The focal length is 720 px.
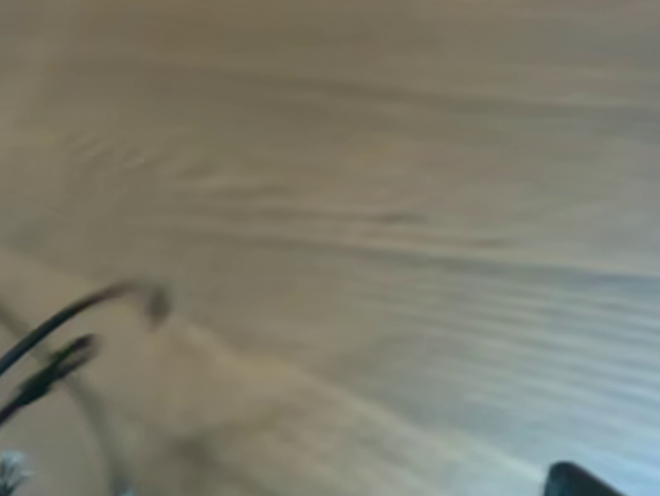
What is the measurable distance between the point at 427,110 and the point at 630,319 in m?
0.20

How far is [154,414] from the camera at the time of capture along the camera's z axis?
20.20 inches

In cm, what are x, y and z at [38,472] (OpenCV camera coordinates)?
(-22.3, 17.2, 54.0)

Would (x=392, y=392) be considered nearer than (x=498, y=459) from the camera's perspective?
No

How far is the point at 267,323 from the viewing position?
19.71 inches

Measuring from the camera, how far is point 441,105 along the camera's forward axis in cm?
50.7

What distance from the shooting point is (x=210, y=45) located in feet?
2.08

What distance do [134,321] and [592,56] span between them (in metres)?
0.38

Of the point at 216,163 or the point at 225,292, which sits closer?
the point at 225,292

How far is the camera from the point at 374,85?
1.766ft

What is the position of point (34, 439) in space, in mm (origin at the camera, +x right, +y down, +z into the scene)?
(-232, 150, 553)

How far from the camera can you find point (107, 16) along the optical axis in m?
0.72

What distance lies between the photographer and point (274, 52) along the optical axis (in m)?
0.60

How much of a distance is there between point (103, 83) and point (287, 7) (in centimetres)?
20.1

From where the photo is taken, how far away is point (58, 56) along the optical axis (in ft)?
2.40

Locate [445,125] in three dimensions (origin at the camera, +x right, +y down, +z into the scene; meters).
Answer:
(0.078, -0.084, 0.500)

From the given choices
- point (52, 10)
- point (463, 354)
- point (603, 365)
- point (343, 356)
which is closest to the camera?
point (603, 365)

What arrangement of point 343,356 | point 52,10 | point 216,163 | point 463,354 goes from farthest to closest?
point 52,10 > point 216,163 > point 343,356 > point 463,354

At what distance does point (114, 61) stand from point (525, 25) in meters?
0.39

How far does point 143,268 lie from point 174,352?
0.08 m

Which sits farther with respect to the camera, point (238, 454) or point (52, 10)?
point (52, 10)

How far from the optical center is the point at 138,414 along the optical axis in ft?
1.70

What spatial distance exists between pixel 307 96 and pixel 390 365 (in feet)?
0.75
